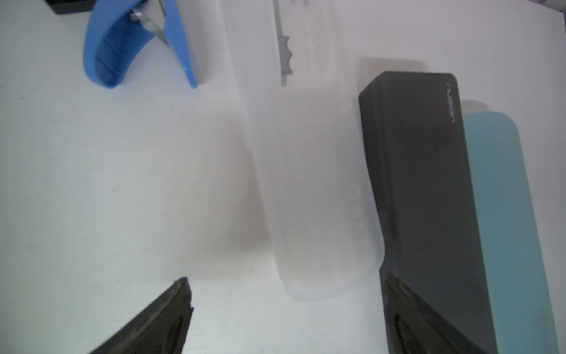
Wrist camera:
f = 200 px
The real-world distance between the surface at [381, 160] and the teal case located at [505, 214] is approximately 15 centimetres.
Between the teal case located at [505, 214] and the translucent case located at [316, 199], the more distant from the lens is the teal case.
In camera coordinates, the black case located at [422, 183] has a depth of 14 centimetres.
The distance between the lens and the clip located at [138, 46] is 12 centimetres.
